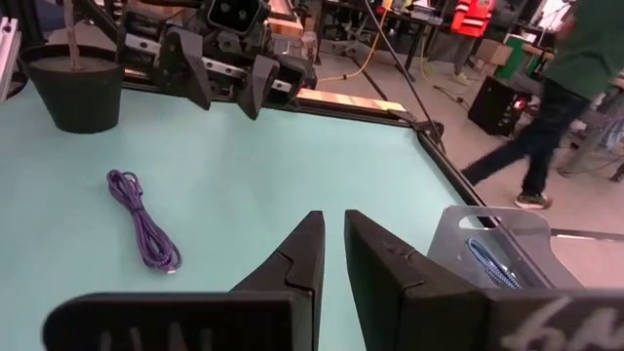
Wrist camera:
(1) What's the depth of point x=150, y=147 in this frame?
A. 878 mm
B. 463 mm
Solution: B. 463 mm
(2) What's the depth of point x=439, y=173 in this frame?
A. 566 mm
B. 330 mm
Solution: A. 566 mm
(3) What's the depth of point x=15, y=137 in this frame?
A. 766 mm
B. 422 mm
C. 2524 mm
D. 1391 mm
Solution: B. 422 mm
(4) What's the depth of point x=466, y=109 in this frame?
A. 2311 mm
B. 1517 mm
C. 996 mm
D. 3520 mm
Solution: D. 3520 mm
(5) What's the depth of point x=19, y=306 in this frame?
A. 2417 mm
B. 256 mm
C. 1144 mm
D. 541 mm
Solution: B. 256 mm
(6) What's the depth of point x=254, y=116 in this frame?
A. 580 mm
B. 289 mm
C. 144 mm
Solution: B. 289 mm
